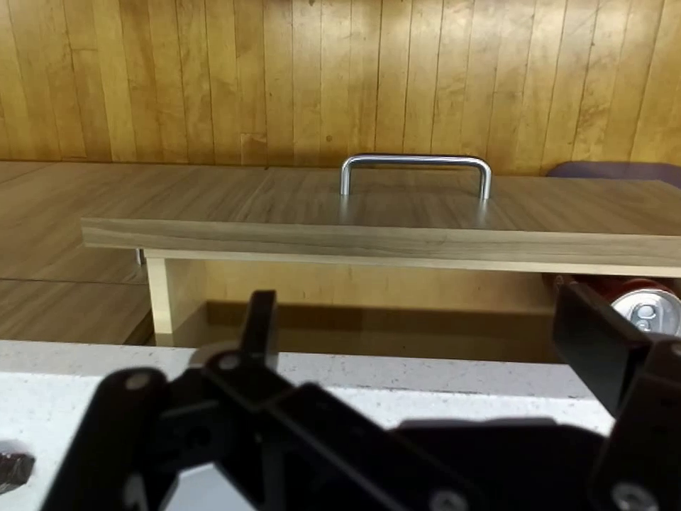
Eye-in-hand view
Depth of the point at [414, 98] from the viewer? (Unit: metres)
1.06
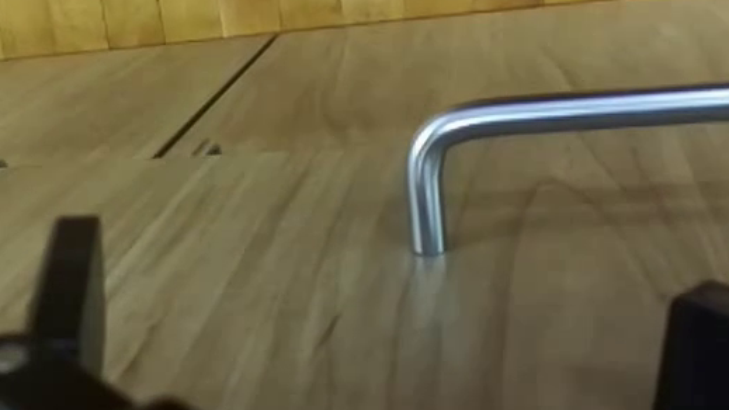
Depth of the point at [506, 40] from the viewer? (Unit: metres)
0.77
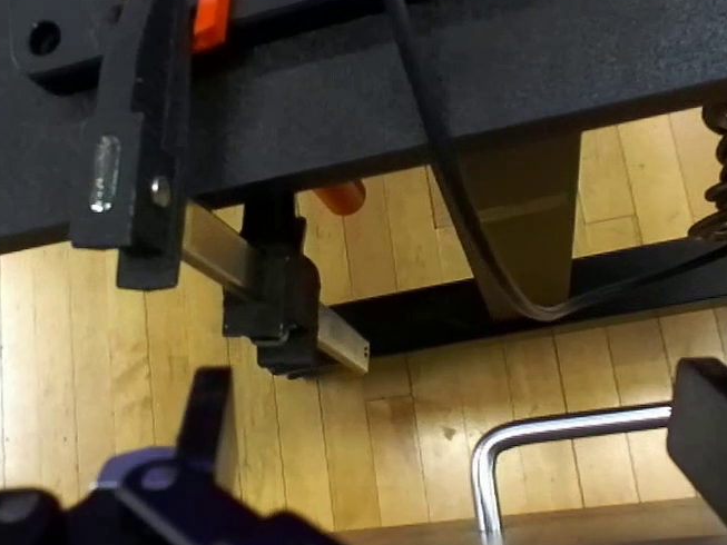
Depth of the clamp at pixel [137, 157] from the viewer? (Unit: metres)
0.18
